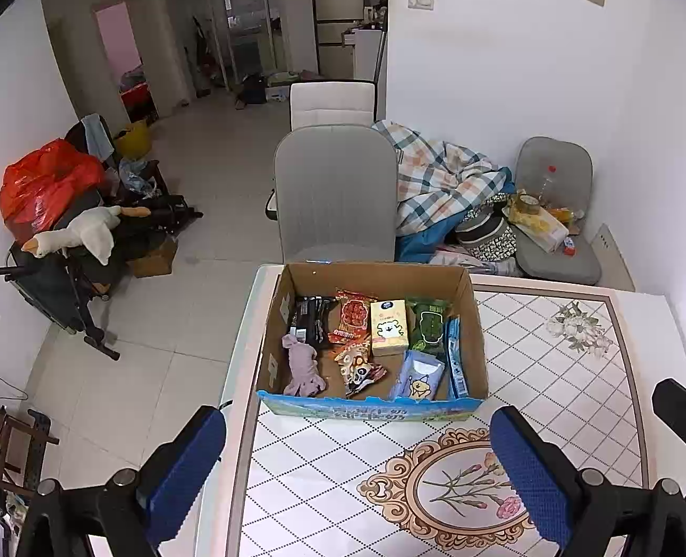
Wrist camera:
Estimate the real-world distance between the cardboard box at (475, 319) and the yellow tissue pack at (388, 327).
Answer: 14.8 cm.
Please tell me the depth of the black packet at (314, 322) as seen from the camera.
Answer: 57.6 cm.
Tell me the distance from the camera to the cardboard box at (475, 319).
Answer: 47.9 cm.
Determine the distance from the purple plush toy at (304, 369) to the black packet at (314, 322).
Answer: 10.2 cm.
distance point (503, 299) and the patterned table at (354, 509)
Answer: 49.8 cm.
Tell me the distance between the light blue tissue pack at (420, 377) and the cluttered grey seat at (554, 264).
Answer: 91.1 cm.
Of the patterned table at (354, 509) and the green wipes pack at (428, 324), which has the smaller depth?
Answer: The patterned table.
